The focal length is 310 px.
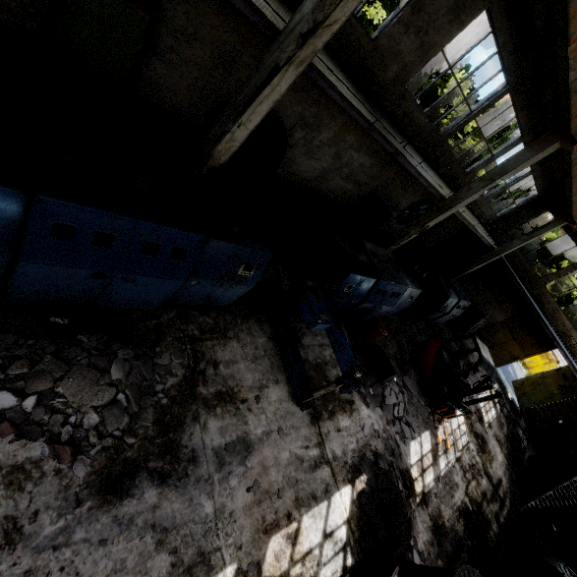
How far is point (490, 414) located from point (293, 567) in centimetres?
1498

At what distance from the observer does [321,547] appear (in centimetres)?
581

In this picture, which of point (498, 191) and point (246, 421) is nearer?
point (246, 421)

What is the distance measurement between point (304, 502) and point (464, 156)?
908 inches

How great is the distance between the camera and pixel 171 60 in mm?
7234

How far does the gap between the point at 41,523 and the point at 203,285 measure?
3.55 meters

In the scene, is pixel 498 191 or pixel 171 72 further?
pixel 498 191

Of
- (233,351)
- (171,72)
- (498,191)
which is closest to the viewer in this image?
(233,351)

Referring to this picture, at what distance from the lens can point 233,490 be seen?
5.17 m

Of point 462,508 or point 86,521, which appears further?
point 462,508

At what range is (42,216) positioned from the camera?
3.46 meters

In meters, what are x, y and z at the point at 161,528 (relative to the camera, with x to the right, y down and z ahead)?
(-1.68, 3.17, 4.28)

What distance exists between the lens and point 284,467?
19.8 feet

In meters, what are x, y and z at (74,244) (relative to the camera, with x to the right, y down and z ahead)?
(-2.59, -0.54, 3.82)

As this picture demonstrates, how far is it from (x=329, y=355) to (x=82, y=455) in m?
6.03

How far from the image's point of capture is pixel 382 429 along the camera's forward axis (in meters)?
8.86

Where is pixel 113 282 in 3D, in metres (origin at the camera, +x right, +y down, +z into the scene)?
(-2.51, -0.09, 4.54)

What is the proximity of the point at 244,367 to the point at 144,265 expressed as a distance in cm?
299

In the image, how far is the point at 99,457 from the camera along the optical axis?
13.7ft

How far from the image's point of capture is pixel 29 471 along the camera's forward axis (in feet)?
12.0

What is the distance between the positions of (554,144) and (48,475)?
14.2 m

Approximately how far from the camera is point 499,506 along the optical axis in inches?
460

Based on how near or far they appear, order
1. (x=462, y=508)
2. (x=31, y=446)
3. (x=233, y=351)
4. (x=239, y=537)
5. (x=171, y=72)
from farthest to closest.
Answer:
1. (x=462, y=508)
2. (x=171, y=72)
3. (x=233, y=351)
4. (x=239, y=537)
5. (x=31, y=446)
